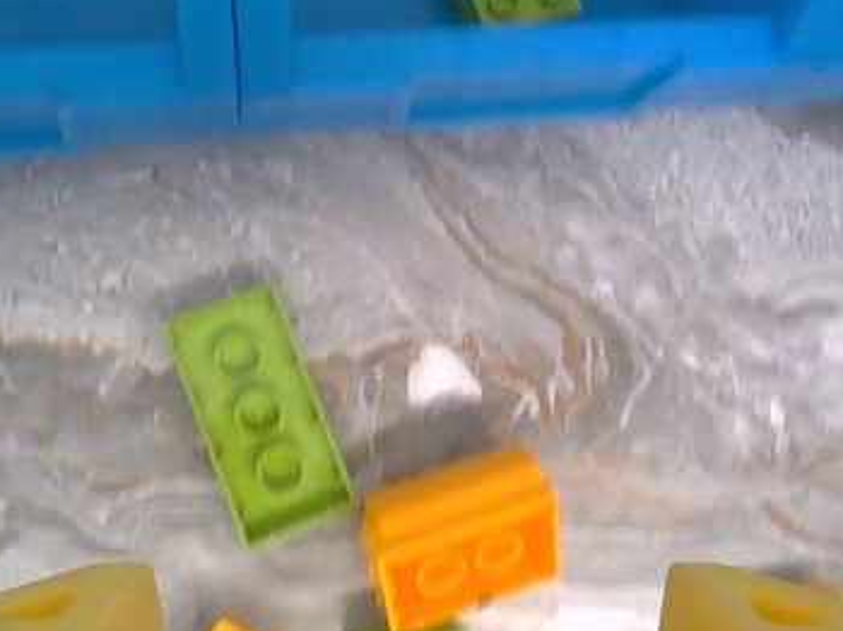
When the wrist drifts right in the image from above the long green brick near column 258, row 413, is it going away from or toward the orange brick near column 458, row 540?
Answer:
toward
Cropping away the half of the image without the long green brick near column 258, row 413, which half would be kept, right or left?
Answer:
left
